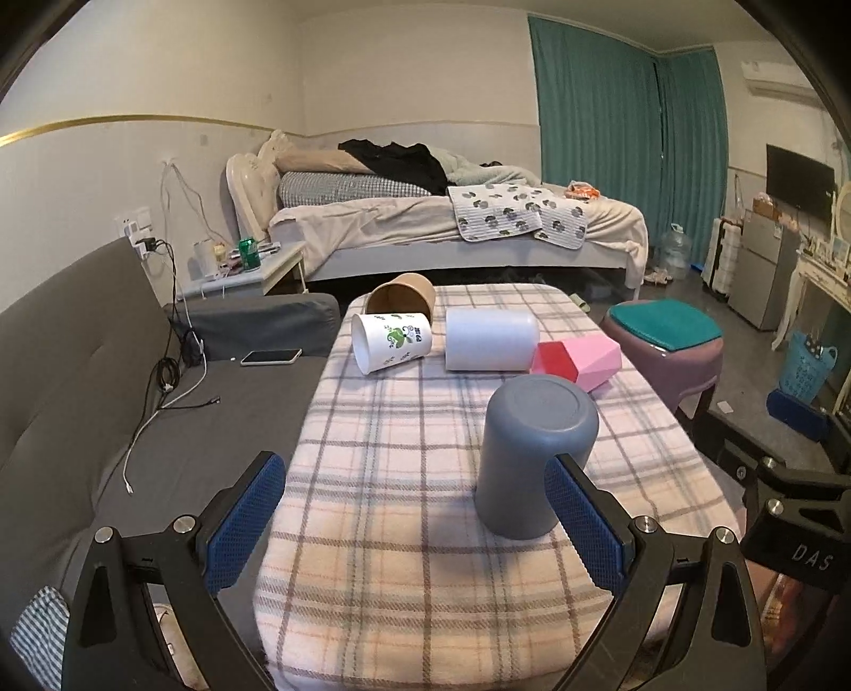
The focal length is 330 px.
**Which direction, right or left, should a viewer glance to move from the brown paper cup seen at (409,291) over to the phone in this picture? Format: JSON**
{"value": "left"}

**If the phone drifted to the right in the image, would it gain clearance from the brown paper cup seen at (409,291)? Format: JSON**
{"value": "no"}

